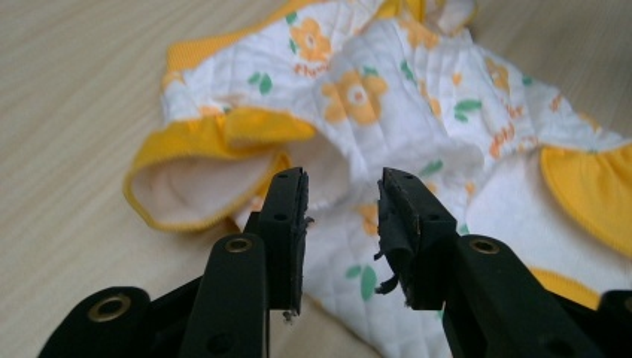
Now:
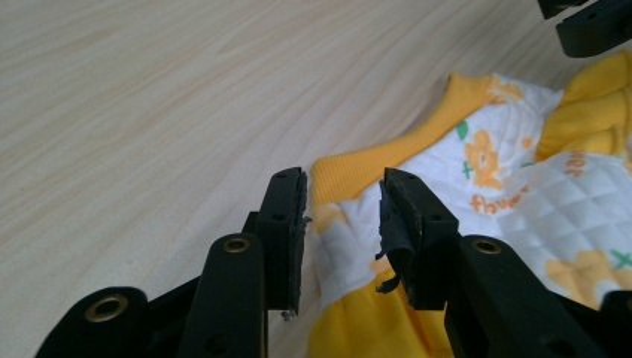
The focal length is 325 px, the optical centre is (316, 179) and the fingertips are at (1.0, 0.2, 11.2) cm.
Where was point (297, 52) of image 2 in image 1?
out of view
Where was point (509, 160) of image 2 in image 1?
[340, 45]
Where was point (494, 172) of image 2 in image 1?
[325, 53]
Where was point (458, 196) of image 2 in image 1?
[282, 63]
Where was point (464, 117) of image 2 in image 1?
[295, 8]
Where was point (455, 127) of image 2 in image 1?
[284, 15]
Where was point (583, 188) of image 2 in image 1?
[373, 52]
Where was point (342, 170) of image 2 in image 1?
[187, 50]
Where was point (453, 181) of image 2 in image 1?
[280, 53]
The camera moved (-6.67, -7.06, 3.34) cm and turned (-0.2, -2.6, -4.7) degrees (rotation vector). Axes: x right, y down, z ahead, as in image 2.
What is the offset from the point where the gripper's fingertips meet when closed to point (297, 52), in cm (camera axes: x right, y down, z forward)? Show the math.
In image 1: out of view, so can't triangulate
Depth ≈ 19.6 cm
Right of the camera = (x - centre x) * depth / focal length = (297 - 316) * 19.6 / 325 = -1.1 cm
Down from the camera = (y - centre y) * depth / focal length = (52 - 179) * 19.6 / 325 = -7.7 cm
From the fingertips = (right, down, depth) - fingertips = (-1.1, -7.7, 19.6) - (1.0, 0.2, 11.2) = (-2.1, -7.9, 8.4) cm
Would closing now pinch that exact spot? no
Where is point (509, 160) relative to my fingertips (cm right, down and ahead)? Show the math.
In image 1: (340, 45)
Lens distortion: small
Corrected for the turn = (340, 45) rotated by (0.2, 2.6, 4.7) degrees = (366, 46)
Parallax in x = 366 - 509 = -143 px
Pixels from centre = 366 - 316 = 50 px
Depth = (focal length * move right - pixels from centre * move ahead) / parallax = (325 * (-6.67) - 50 * 3.34) / (-143) = (-2167.75 - 167) / (-143) = -2334.75 / (-143) = 16.3 cm
Right of the camera = (x - centre x) * depth / focal length = (509 - 316) * 16.3 / 325 = 9.7 cm
Down from the camera = (y - centre y) * depth / focal length = (160 - 179) * 16.3 / 325 = -1.0 cm
From the fingertips = (right, down, depth) - fingertips = (9.7, -1.0, 16.3) - (1.0, 0.2, 11.2) = (8.7, -1.2, 5.1) cm
Would closing now pinch that exact spot? no
